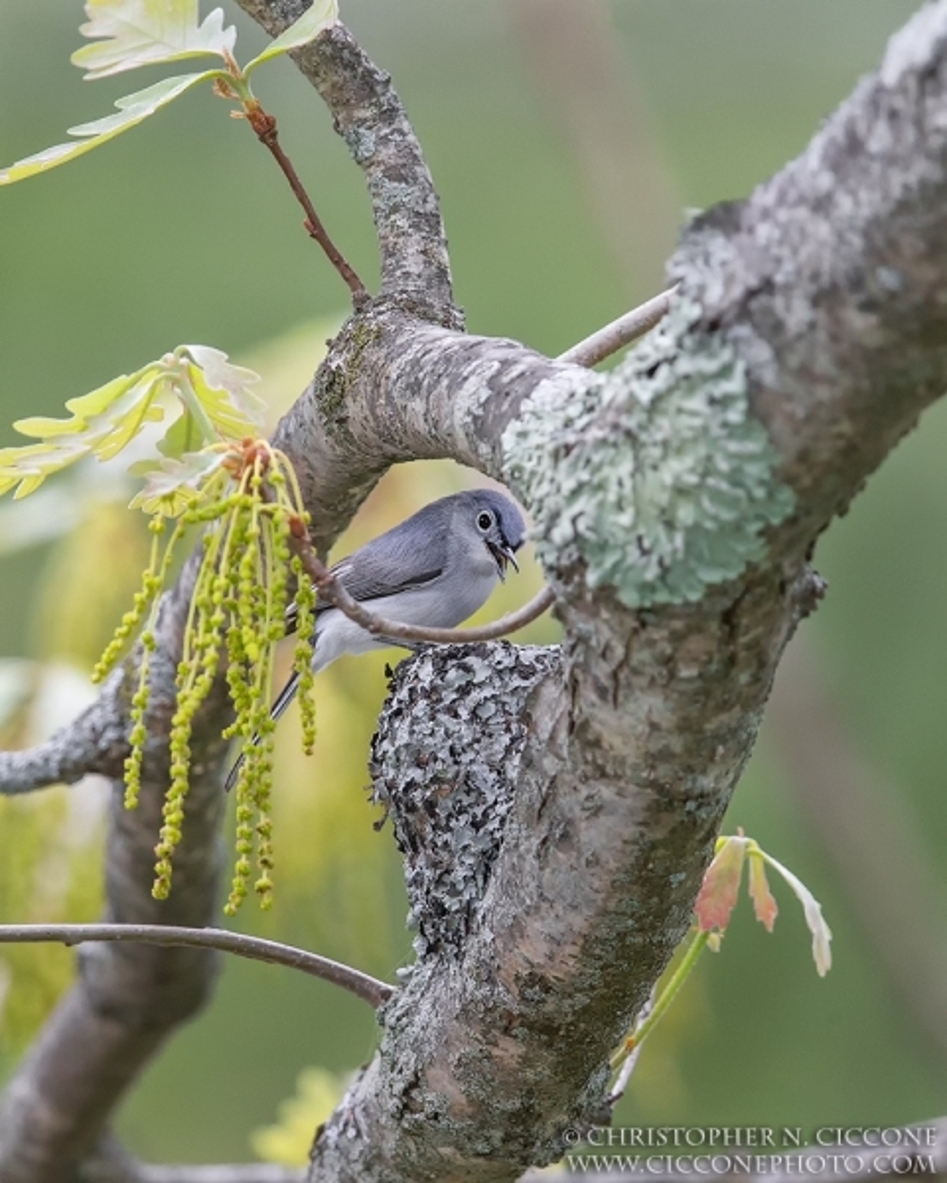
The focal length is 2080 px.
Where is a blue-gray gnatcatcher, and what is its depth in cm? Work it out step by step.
Location: (417, 576)
Edges: (227, 777), (511, 505)
Apparent size = sqrt((511 - 227)^2 + (777 - 505)^2) = 393 px
True size ≈ 9.8 cm
Depth = focal length * true size / apparent size = 2080 * 9.8 / 393 = 51.9 cm
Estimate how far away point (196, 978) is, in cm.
53.4
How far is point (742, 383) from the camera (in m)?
0.280
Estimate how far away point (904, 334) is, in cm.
27.2
